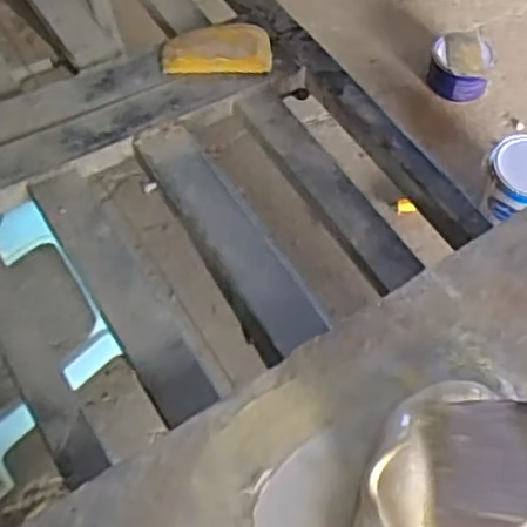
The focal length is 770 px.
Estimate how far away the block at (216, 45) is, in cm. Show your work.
Edges: (161, 48), (271, 48)
True span ~ 10.6 cm
Span in pixels = 271 - 161 = 110 px
Depth = focal length * true span / span in pixels = 770 * 10.6 / 110 = 74.2 cm
